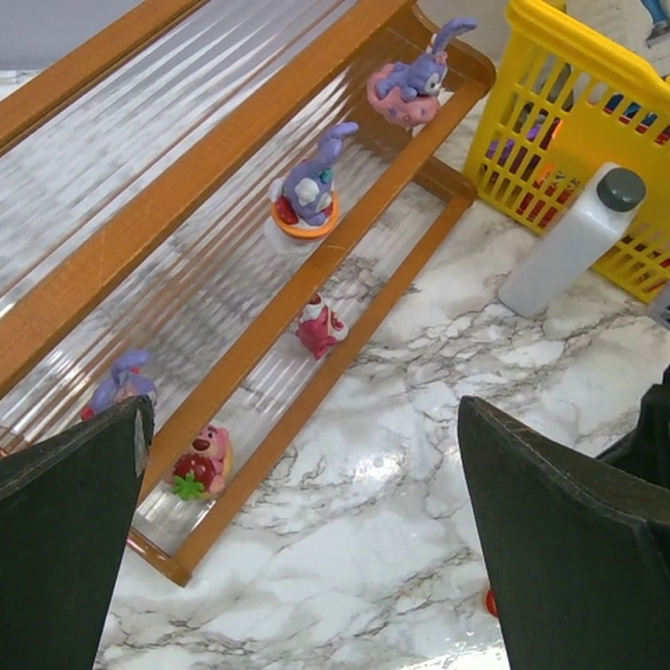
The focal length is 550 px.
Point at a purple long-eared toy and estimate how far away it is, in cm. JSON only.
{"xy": [309, 182], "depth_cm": 33.6}
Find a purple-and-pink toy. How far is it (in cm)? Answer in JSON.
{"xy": [401, 91], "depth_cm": 43.2}
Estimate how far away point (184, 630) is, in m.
0.436
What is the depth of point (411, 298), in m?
0.578
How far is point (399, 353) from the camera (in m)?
0.552
